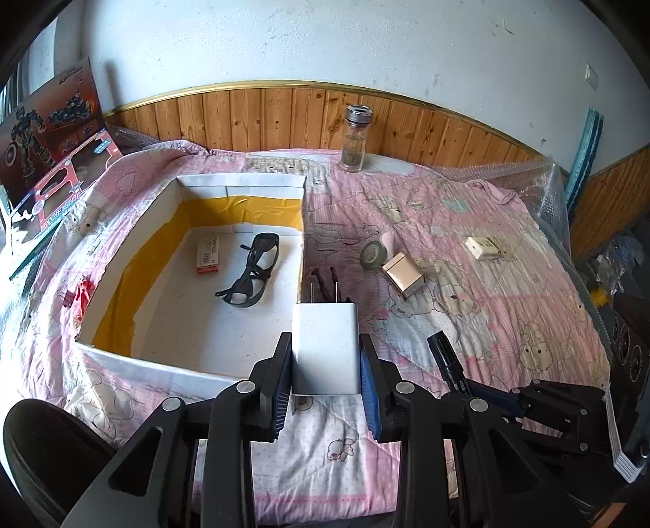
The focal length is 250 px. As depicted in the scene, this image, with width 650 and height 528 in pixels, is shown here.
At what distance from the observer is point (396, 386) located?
8.1 centimetres

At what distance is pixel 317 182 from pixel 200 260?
0.351 metres

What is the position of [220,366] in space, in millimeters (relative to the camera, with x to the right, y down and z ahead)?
(-130, 113, 278)

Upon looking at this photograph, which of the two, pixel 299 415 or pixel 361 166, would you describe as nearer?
pixel 299 415

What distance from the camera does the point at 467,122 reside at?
57.7 centimetres

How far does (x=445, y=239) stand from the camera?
493mm

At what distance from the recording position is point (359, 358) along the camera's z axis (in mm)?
104

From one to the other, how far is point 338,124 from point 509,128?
59.4 cm

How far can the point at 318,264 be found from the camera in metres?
0.406

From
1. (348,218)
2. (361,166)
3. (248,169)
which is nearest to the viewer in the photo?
(348,218)

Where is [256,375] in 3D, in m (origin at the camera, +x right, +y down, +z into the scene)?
(-0.026, 0.038, 0.087)

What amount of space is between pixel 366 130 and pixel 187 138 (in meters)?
0.563

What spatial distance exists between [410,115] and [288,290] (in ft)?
2.038

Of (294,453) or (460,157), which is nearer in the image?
(294,453)

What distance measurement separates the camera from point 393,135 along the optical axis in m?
0.649

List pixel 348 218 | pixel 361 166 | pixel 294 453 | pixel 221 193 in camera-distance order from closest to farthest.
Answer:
pixel 294 453 → pixel 221 193 → pixel 348 218 → pixel 361 166

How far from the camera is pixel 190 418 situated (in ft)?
0.203

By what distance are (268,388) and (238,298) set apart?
268mm

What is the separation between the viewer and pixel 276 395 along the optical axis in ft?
0.252

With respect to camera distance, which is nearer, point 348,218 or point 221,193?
point 221,193

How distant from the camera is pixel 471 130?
23.44 inches

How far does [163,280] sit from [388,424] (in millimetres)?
388

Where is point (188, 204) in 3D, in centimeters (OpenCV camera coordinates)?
(-24.0, -12.6, 38.2)
